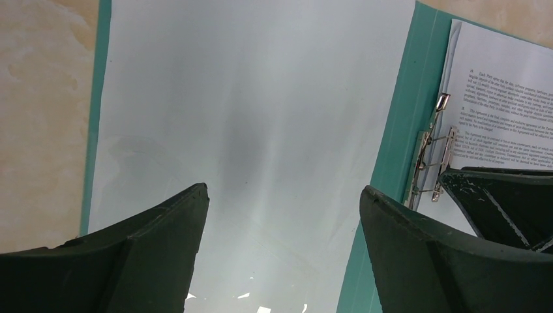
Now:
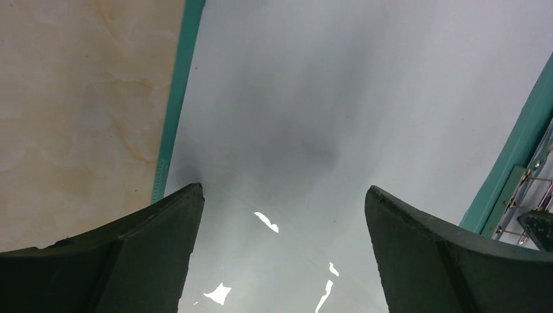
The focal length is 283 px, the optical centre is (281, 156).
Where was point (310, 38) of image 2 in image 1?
[288, 56]
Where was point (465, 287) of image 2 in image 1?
on the gripper
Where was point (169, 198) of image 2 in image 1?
on the gripper
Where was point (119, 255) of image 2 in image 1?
on the gripper
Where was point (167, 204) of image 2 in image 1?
on the gripper
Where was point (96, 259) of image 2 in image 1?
on the gripper
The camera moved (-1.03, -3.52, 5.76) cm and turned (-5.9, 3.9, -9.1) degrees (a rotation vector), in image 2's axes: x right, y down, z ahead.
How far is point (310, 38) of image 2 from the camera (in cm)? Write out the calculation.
Same point in image 1: (288, 56)
Lens distortion: small
Without the rotation = (288, 56) rotated by (5.9, -3.9, 9.1) degrees = (287, 23)
Disparity in x = 287 - 310 = -23 px
Pixels from centre = 287 - 281 = 6 px
Depth = (focal length × move right - pixels from centre × move ahead) / disparity = (283 × (-1.03) - 6 × 5.76) / (-23) = (-291.49 - 34.56) / (-23) = -326.05 / (-23) = 14.2 cm
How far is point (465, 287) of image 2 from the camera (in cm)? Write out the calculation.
Same point in image 1: it moves with the camera, so can't triangulate
Estimated depth ≈ 6.7 cm
